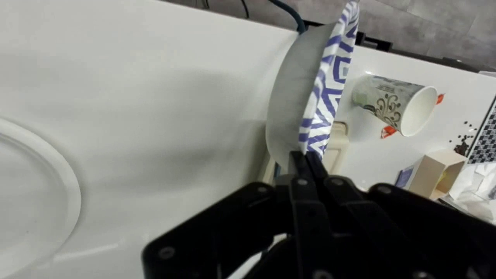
Tell me the width of the cup in the real world.
0.075 metres.

Distance between the large white round dish near (40, 193) and the cup near (400, 101) please
0.495 metres.

Pick the nearer of the large white round dish and the cup.
The large white round dish.

